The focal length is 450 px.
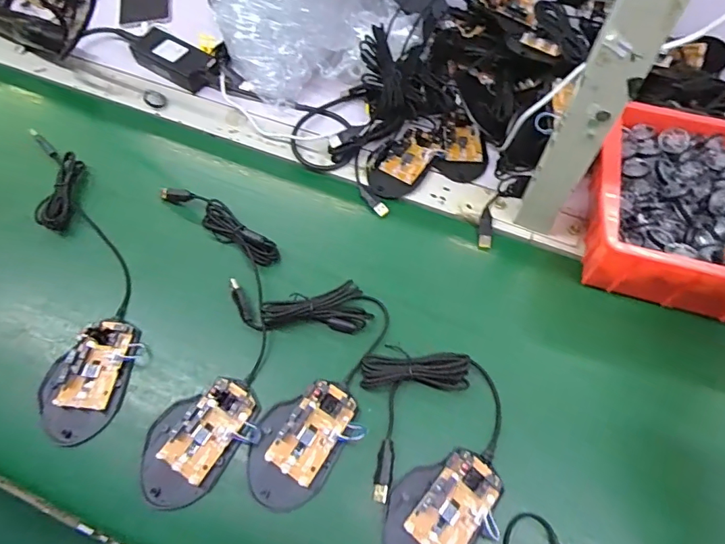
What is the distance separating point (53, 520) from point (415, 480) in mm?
298

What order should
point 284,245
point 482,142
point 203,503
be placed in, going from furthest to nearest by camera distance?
1. point 482,142
2. point 284,245
3. point 203,503

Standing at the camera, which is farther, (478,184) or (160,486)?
(478,184)

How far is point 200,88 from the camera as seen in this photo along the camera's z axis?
2.021ft

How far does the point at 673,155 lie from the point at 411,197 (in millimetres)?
278

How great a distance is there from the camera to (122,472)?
401 mm

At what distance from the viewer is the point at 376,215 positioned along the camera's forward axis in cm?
51.5

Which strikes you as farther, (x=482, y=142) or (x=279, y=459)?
(x=482, y=142)

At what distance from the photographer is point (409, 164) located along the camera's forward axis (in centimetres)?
53.5

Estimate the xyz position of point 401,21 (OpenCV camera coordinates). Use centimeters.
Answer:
(4.7, -30.1, 53.1)

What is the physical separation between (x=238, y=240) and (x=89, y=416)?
210 millimetres

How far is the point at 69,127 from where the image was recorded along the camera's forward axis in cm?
81.5

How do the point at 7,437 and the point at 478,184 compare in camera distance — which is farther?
the point at 478,184

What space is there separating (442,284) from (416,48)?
0.952 ft

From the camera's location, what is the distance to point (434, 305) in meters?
0.492

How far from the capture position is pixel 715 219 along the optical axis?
0.438m

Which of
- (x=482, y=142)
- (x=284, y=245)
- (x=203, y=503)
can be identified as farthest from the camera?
(x=482, y=142)

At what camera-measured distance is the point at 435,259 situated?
49.1cm

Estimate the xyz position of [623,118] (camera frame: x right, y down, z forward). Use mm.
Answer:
(279, -164, 471)

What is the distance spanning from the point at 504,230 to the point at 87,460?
0.456m

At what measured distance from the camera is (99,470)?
1.326ft

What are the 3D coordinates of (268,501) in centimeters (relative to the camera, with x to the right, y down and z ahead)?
(-7.7, 18.8, 38.5)

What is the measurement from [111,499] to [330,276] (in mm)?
267
